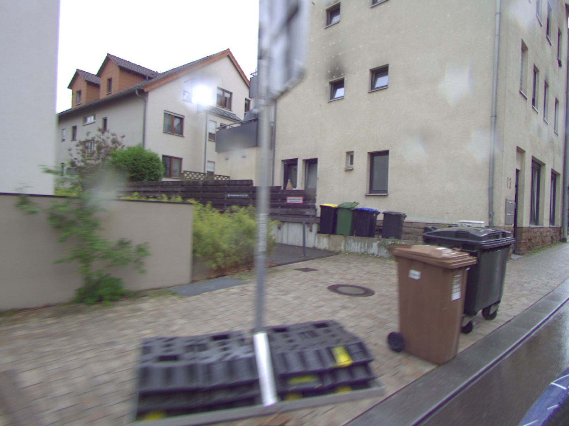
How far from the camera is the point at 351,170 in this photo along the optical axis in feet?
42.1

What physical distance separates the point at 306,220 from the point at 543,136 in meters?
9.52

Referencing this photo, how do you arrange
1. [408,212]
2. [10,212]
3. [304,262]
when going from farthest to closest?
1. [408,212]
2. [304,262]
3. [10,212]

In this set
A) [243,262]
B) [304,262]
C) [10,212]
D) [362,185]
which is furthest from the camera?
[362,185]

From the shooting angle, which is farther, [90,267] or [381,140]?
[381,140]

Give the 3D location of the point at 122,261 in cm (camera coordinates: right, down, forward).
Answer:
(-231, 67, 500)

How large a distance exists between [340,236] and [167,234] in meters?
6.15

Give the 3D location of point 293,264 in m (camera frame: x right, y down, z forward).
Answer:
(0.20, 1.12, 8.00)

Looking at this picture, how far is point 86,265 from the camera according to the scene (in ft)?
14.7

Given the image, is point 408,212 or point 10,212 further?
point 408,212

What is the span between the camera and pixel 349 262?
835 centimetres

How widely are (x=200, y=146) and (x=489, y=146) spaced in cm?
1792

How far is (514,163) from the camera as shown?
9973mm

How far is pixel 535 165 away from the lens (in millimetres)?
12919

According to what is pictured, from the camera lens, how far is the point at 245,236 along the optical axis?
23.5 ft

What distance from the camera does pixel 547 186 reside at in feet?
44.0

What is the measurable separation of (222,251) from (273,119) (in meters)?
4.24

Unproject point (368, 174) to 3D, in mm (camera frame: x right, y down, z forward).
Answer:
(2972, -1300, 12447)

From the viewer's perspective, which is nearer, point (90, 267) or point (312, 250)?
point (90, 267)

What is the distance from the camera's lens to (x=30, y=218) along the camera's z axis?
434cm

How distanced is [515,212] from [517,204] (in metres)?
1.09

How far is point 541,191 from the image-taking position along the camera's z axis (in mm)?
13527

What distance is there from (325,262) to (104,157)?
14566 millimetres
